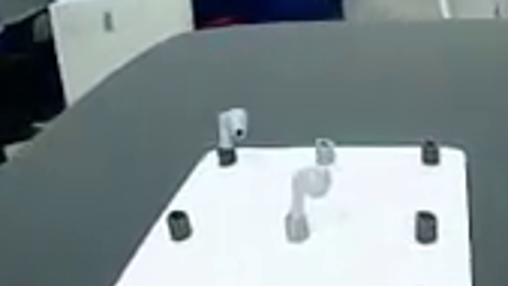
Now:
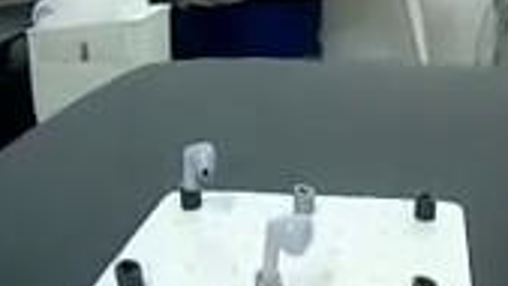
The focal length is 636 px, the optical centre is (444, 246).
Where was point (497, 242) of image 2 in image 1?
[495, 181]
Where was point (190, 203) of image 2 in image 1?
[227, 159]
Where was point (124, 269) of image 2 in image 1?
[174, 218]
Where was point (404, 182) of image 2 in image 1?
[413, 131]
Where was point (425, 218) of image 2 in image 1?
[430, 162]
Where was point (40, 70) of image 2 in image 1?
[65, 43]
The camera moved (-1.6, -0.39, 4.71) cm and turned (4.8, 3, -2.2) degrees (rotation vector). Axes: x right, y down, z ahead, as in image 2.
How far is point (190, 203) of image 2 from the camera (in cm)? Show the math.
In image 1: (227, 159)
Lens distortion: too large to triangulate
Depth ≈ 30.2 cm
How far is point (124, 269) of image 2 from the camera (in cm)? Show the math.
In image 1: (174, 218)
Lens distortion: too large to triangulate
Depth ≈ 23.4 cm
